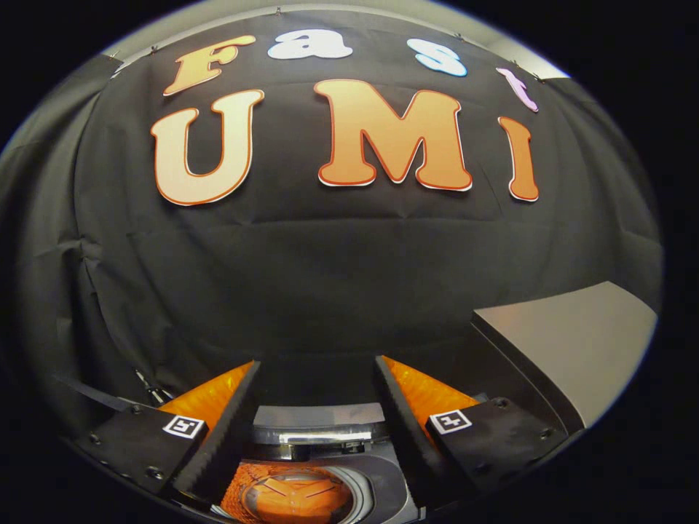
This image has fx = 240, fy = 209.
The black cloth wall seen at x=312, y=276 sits 48.8 centimetres from the camera.
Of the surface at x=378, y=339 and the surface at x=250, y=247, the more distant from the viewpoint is the surface at x=378, y=339.
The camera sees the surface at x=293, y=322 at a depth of 50.6 centimetres.
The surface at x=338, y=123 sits 41.6 centimetres from the camera.
